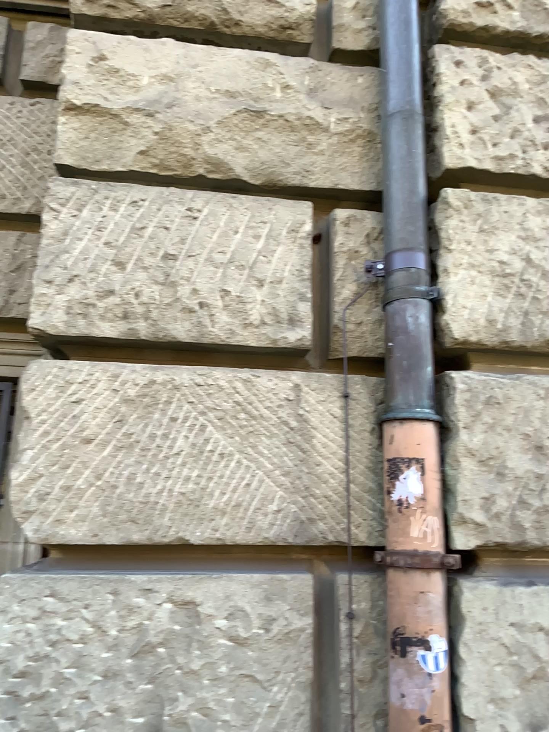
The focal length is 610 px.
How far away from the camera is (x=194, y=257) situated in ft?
5.30

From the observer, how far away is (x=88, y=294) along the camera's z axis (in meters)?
1.55

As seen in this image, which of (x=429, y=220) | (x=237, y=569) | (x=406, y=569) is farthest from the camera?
(x=429, y=220)

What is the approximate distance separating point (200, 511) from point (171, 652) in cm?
32

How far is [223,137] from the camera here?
1.76 metres

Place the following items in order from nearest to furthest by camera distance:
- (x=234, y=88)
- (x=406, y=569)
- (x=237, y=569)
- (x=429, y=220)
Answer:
(x=406, y=569), (x=237, y=569), (x=429, y=220), (x=234, y=88)

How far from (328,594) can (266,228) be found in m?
0.98

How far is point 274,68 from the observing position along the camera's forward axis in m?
1.85

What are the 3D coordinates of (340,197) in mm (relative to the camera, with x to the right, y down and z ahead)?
(205, -493, 1857)

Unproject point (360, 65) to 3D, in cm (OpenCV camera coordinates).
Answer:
(28, -95, 197)

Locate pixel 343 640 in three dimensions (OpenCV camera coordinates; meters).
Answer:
(0.17, 0.69, 1.47)

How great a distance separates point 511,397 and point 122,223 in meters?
1.10

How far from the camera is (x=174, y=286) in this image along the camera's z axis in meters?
1.59

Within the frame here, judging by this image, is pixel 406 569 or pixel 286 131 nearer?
pixel 406 569

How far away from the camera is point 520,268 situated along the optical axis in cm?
163

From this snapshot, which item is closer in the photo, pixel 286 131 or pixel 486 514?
pixel 486 514

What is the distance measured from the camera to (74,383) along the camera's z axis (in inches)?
58.5

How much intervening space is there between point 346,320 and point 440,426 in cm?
40

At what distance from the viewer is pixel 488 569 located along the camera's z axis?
145 centimetres

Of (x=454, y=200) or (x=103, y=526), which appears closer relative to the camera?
(x=103, y=526)

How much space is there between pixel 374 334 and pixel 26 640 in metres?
1.13

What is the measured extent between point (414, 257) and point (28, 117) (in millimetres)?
1416

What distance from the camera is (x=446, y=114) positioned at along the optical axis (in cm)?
174
